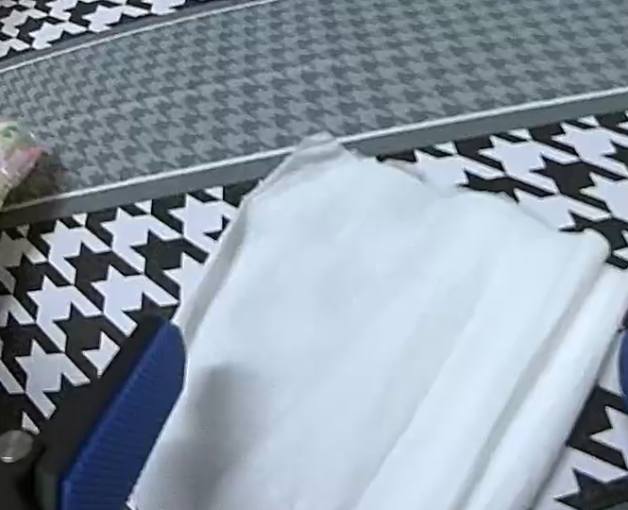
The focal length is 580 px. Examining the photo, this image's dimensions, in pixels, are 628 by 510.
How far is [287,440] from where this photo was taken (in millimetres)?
124

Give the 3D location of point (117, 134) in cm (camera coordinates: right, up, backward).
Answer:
(-7.5, 4.3, -20.6)

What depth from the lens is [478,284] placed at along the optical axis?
0.134 meters

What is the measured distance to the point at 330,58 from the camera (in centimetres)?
20.9

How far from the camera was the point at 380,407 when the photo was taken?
12.5 centimetres

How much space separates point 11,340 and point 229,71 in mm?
129

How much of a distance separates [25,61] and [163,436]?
220 mm

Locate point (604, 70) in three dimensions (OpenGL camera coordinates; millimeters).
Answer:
(103, 64, -180)

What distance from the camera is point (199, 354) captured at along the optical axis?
0.471ft

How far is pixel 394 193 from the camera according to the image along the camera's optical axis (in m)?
0.160

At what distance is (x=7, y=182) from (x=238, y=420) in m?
0.115

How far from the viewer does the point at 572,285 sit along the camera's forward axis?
0.124 m

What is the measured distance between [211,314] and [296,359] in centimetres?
2.8

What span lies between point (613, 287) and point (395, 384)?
2.18 inches

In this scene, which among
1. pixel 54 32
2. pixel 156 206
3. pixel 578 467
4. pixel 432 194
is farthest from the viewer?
pixel 54 32

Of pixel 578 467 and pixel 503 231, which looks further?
pixel 503 231

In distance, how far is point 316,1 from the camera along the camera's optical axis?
0.235m

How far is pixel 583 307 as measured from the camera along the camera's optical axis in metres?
0.122

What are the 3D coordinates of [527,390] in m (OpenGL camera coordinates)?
(0.044, -0.030, -0.116)

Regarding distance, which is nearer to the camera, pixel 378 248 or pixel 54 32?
pixel 378 248

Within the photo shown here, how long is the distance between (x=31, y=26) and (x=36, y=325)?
0.683ft

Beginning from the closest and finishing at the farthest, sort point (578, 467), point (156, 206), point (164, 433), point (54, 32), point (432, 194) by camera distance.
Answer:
point (578, 467) < point (164, 433) < point (432, 194) < point (156, 206) < point (54, 32)

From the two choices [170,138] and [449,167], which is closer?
[449,167]
